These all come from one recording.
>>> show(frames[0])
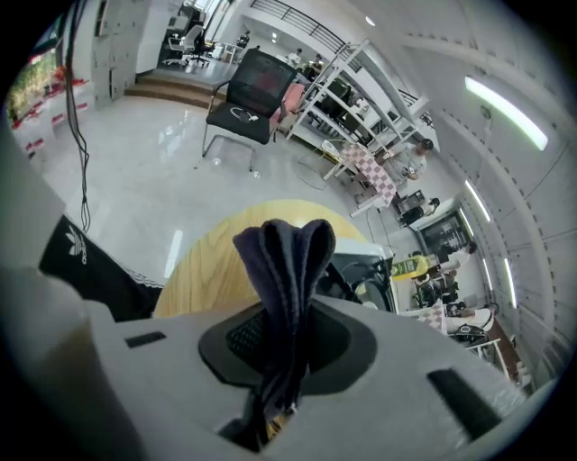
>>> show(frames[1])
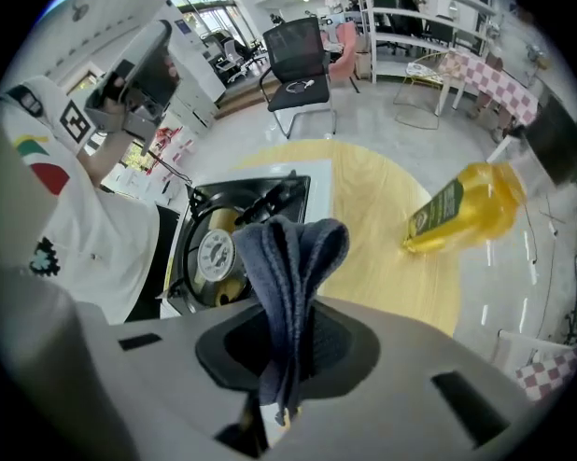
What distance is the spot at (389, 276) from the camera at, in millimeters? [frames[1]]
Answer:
About 162 mm from the camera.
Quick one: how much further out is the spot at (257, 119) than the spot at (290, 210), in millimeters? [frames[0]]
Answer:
Looks like 717 mm.
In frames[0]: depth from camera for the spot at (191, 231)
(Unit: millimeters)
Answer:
Around 779 mm.
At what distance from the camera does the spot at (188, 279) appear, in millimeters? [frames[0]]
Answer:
That's 137 mm.
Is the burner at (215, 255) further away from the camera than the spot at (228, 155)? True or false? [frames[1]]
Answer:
False
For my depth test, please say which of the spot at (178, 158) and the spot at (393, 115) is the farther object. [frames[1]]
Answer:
the spot at (178, 158)
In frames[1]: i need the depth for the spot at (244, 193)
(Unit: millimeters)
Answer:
Looks like 171 mm.
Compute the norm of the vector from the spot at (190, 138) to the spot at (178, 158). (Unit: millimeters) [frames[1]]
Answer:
The distance is about 463 mm.
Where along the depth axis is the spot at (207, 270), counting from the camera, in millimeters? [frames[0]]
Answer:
Approximately 154 mm.
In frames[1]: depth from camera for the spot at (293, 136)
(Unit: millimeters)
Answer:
It's about 1283 mm away.
